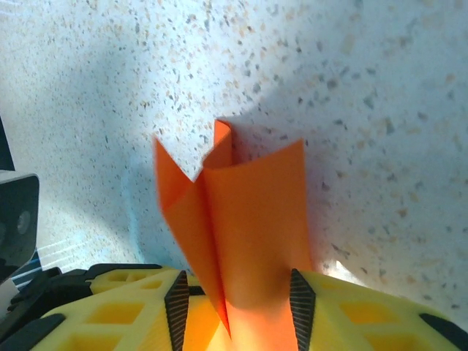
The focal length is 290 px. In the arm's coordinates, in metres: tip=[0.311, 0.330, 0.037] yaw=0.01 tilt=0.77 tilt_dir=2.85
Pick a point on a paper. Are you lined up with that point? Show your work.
Paper: pixel (248, 227)
Going straight down, the gripper lands at: (254, 274)
Error right in the picture ≈ -0.001 m
Error up in the picture ≈ 0.018 m
Picture right, in the arm's axes = (cos(yaw), sin(yaw)) = (cos(0.01), sin(0.01)) = (1.000, 0.010)
Picture up, in the arm's axes = (-sin(yaw), cos(yaw)) = (-0.010, 1.000)
Move = error right × picture right + error up × picture up = -0.001 × (1.000, 0.010) + 0.018 × (-0.010, 1.000) = (-0.001, 0.018) m
Target = tip + move = (0.311, 0.330) + (-0.001, 0.018) = (0.310, 0.348) m
Distance to move = √((-0.001)² + 0.018²) = 0.018 m
Lined up (within 0.02 m)? 0.018 < 0.02, so yes
